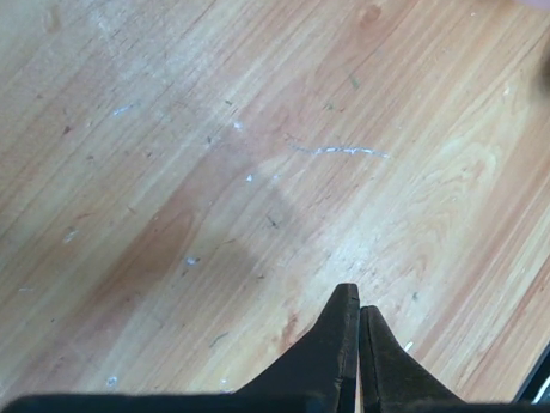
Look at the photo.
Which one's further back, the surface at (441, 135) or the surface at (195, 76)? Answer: surface at (441, 135)
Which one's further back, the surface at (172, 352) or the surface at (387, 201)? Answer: surface at (387, 201)
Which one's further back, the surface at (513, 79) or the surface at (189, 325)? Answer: surface at (513, 79)
